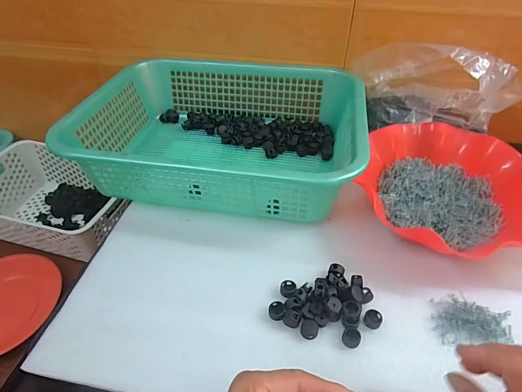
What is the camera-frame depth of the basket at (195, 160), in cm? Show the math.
Edge pixels: (47, 131), (368, 150)
Actual size across the view ≈ 47.7 cm
Size in pixels = √((368 − 47)² + (150 − 131)²) = 322 px
Focal length ≈ 350 px
Distance = focal length × actual size ÷ size in pixels = 350 × 47.7 ÷ 322 = 51.8 cm
